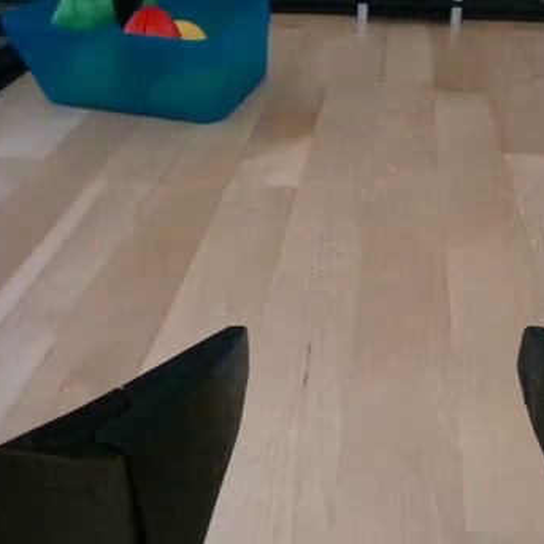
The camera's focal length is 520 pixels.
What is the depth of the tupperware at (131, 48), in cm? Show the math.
Physical span: about 19.6 cm
Endpoints: (10, 39), (266, 60)
Span in pixels = sqrt((266 - 10)^2 + (60 - 39)^2) = 257 px
Depth = focal length * physical span / span in pixels = 520 * 19.6 / 257 = 39.7 cm
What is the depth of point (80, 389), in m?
0.22
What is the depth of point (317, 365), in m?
0.23
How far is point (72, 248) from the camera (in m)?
0.29
